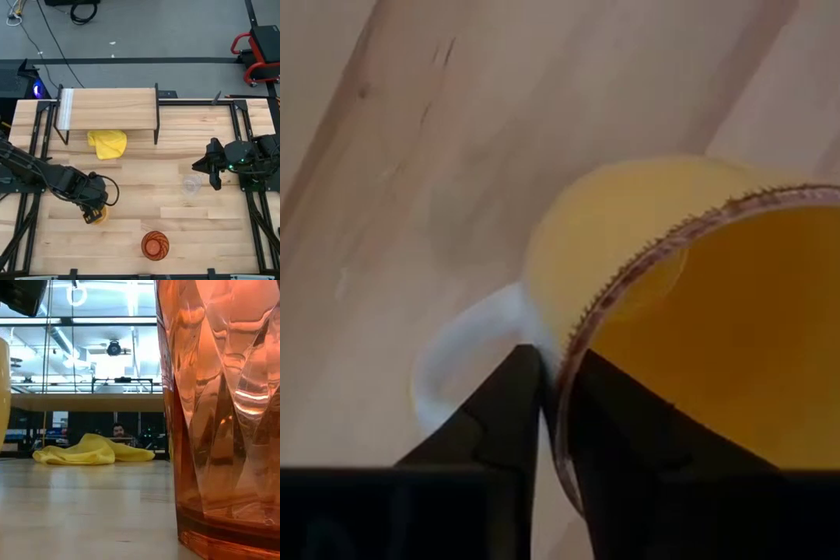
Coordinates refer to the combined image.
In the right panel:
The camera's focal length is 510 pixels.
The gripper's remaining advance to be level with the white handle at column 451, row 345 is 4 inches.
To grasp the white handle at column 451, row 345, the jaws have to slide left.
